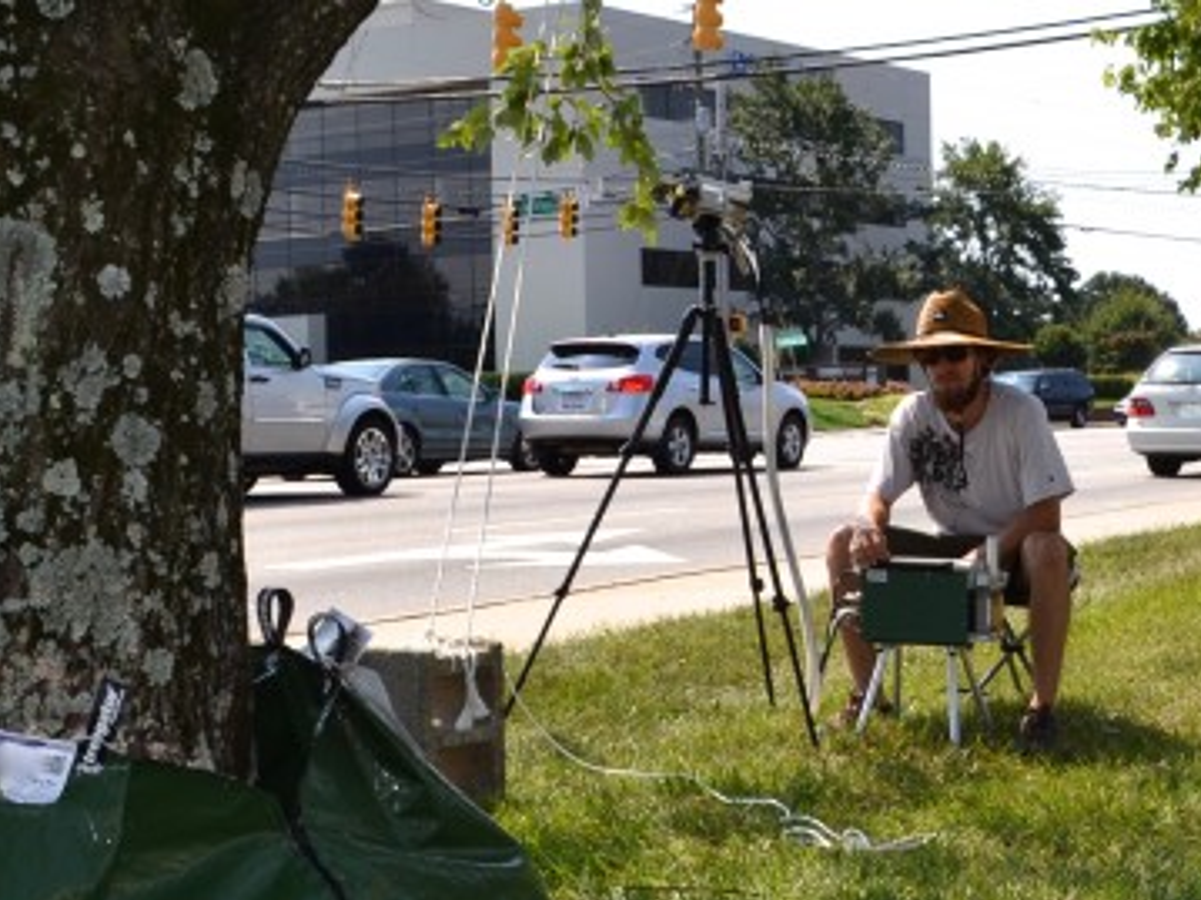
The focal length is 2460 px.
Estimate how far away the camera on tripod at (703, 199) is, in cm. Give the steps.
Edge pixels: (664, 195), (750, 205)
Physical size ≈ 23.4 cm
Size in the image = √((750 - 664)² + (205 - 195)²) = 87 px
Distance = focal length × physical size / size in the image = 2460 × 23.4 / 87 = 661.7 cm
